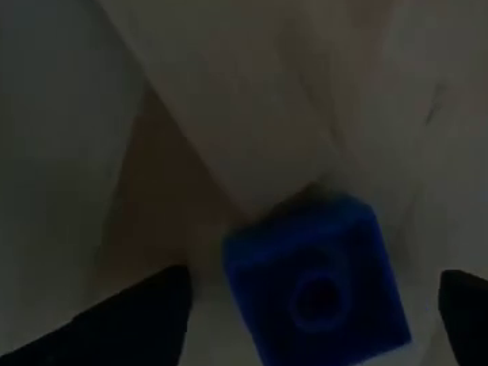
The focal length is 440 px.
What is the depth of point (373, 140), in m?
0.105
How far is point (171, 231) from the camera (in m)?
0.105
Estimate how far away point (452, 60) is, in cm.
10.3
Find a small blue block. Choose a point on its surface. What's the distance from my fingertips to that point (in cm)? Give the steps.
Where the fingertips would meet: pixel (320, 284), depth ≈ 10.9 cm
Small blue block: pixel (308, 269), depth ≈ 9.6 cm
Ahead = object depth − fingertip depth = 9.6 − 10.9 = -1.3 cm
Right of the fingertips ≈ -0.4 cm
Down from the fingertips ≈ -0.6 cm
Total distance = √(ahead² + right² + down²) = √((-1.3)² + (-0.4)² + (-0.6)²) = 1.5 cm
